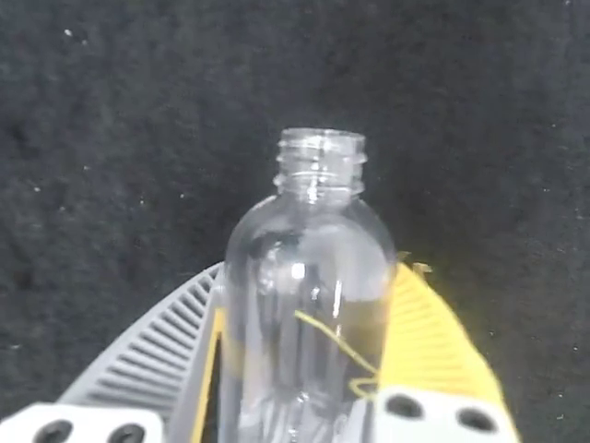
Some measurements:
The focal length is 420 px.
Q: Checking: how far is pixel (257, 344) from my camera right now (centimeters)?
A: about 9.8 centimetres
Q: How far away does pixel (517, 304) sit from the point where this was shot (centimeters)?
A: about 15.6 centimetres
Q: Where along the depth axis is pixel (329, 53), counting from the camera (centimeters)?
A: about 12.1 centimetres
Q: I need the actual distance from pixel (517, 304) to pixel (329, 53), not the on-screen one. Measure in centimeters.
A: about 11.4 centimetres
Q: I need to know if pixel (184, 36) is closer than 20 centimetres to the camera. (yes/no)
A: yes
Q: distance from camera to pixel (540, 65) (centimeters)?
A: about 13.5 centimetres
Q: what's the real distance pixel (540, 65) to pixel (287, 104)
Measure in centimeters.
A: about 8.5 centimetres
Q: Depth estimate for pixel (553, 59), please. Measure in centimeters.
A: about 13.6 centimetres
